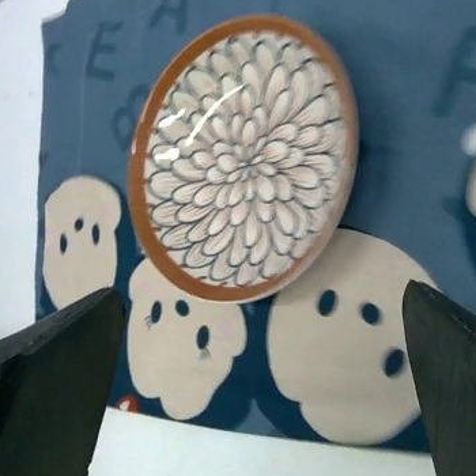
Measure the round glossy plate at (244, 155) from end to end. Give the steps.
Actual span ≈ 20.0 cm
Edge pixels: (198, 297), (290, 21)
Span in the image = √((290 − 198)² + (297 − 21)²) = 291 px
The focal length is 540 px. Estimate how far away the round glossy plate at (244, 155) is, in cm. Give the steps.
Depth = focal length × actual span ÷ span in the image = 540 × 20.0 ÷ 291 = 37.1 cm
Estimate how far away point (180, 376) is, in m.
0.42
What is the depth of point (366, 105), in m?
0.35
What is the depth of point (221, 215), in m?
0.41
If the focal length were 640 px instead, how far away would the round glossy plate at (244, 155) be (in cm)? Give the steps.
Depth = focal length × actual span ÷ span in the image = 640 × 20.0 ÷ 291 = 44.0 cm
